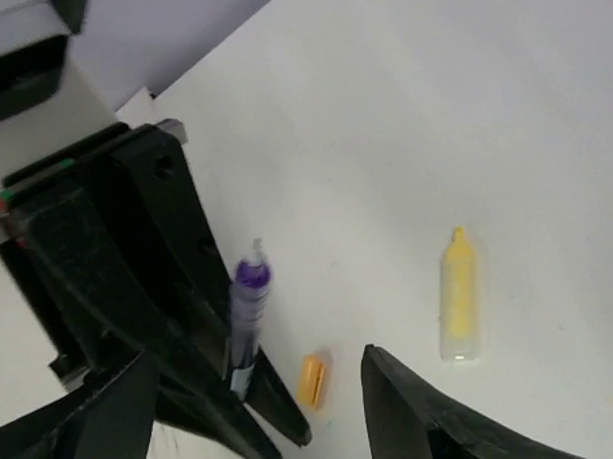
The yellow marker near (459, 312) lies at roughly 38.6 cm from the camera.
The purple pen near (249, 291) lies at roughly 13.7 cm from the camera.
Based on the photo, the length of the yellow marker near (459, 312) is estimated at 10.1 cm.
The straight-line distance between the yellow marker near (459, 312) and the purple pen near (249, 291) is 28.5 cm.
